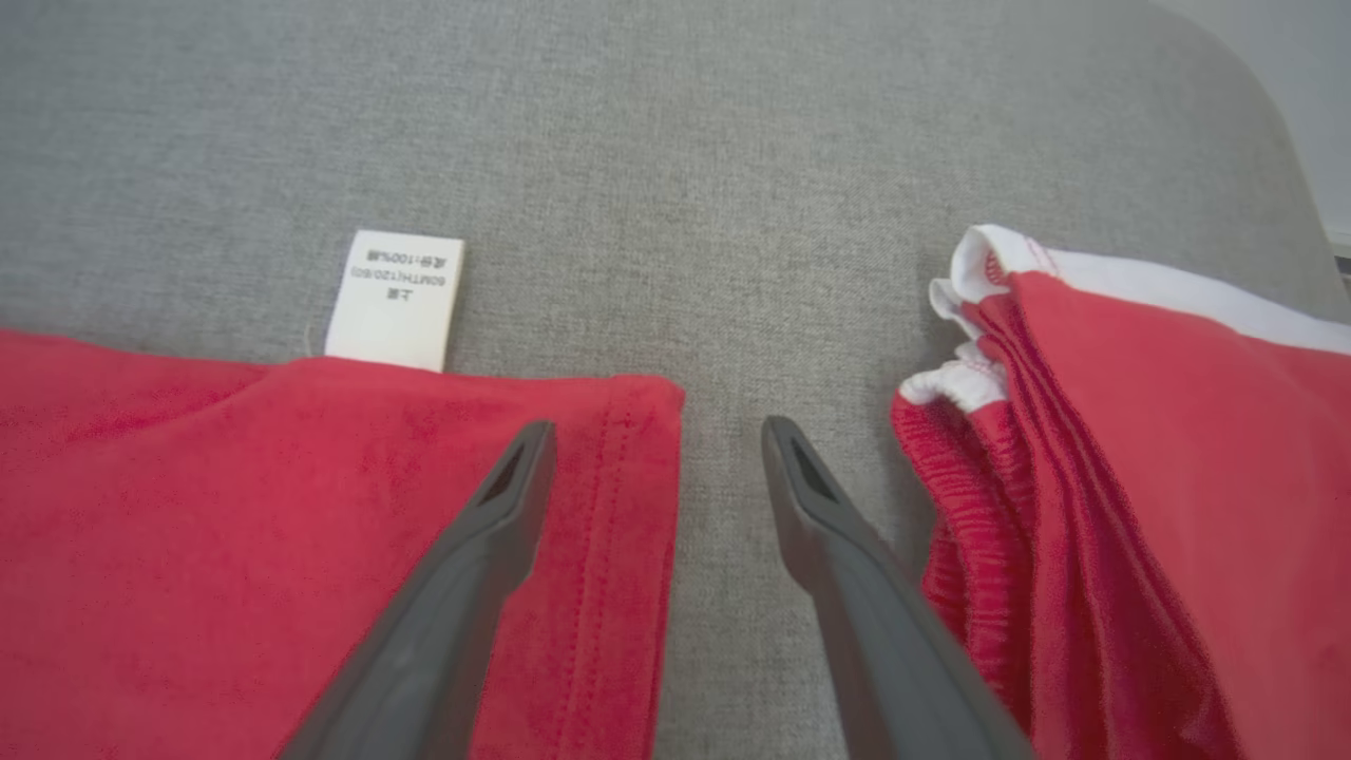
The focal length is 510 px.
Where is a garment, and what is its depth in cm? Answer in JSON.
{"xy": [1123, 434], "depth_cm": 10.0}
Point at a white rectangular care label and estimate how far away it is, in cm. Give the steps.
Position in the image: (401, 276)
Edge pixels: (340, 290), (452, 306)
Apparent size = √((452 - 340)² + (306 - 290)²) = 113 px
Actual size ≈ 2.7 cm
Distance = focal length × actual size / apparent size = 510 × 2.7 / 113 = 12.2 cm
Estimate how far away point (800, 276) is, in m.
0.145
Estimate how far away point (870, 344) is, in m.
0.143
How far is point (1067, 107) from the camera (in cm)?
18.5
